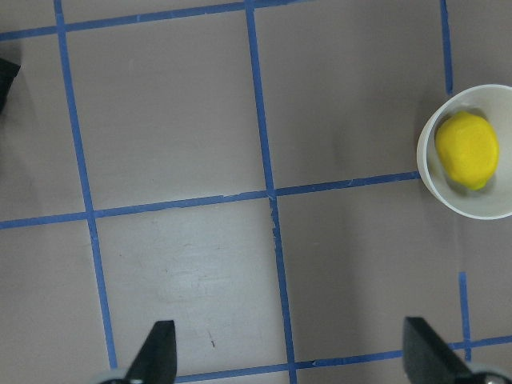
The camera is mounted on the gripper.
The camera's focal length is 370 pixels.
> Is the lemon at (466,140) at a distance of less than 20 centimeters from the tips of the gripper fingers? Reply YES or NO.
NO
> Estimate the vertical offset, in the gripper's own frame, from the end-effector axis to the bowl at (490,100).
up: 13.5 centimeters
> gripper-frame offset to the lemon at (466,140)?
right: 22.6 centimeters / up: 8.8 centimeters / forward: 28.1 centimeters
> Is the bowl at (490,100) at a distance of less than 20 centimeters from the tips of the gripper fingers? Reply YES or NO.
NO
